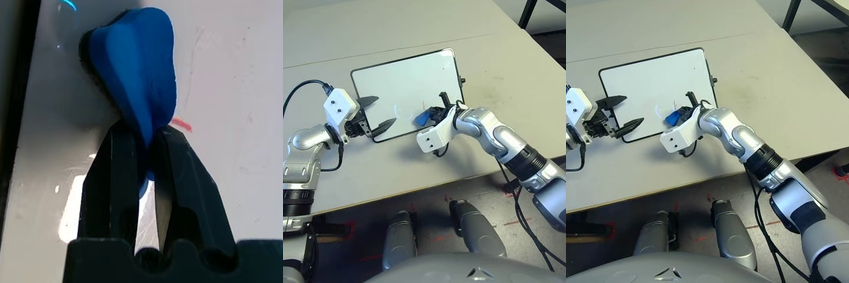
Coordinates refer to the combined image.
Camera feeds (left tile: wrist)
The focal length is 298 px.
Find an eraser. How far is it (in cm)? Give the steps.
Location: (137, 76)
Opposite edges: (111, 21), (175, 106)
Apparent span = sqrt((175 - 111)^2 + (106 - 21)^2) = 106 px
Physical span: about 4.1 cm
Distance from the camera = focal length * physical span / apparent span = 298 * 4.1 / 106 = 11.5 cm
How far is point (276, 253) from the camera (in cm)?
6.4
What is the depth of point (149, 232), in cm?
16.0
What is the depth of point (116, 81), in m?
0.104
